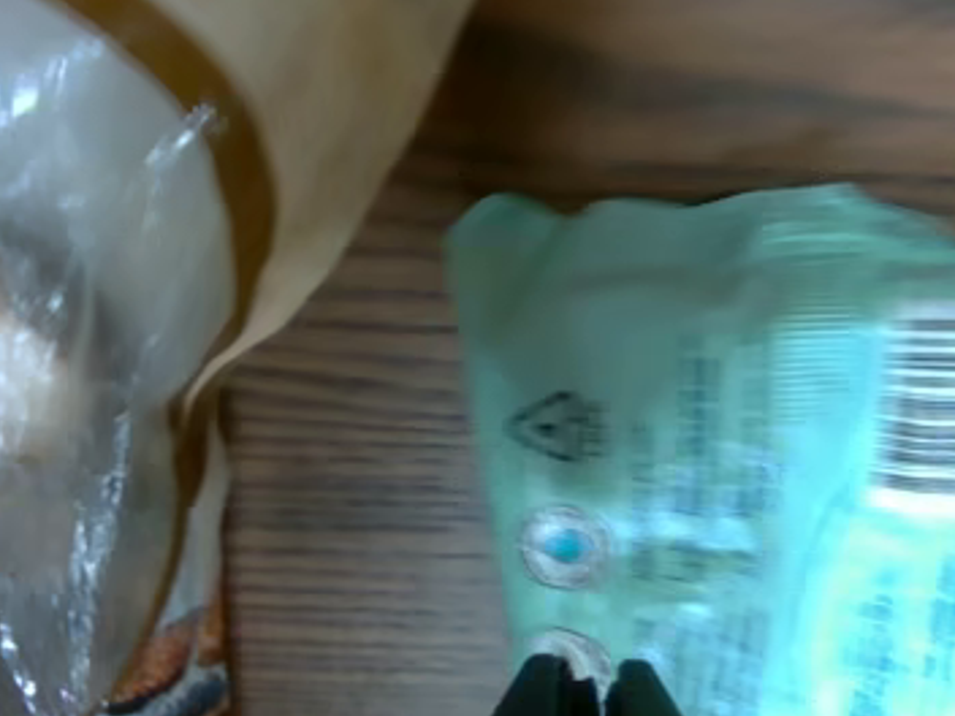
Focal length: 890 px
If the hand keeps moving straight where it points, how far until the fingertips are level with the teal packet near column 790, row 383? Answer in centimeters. 2.0 cm
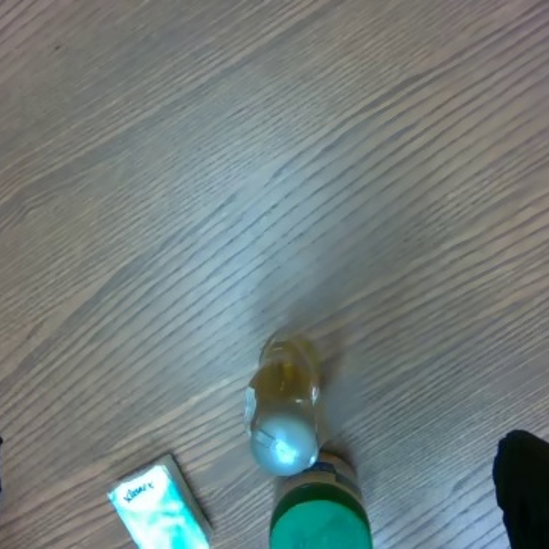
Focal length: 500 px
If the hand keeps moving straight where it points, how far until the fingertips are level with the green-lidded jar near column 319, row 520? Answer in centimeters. 14.4 cm
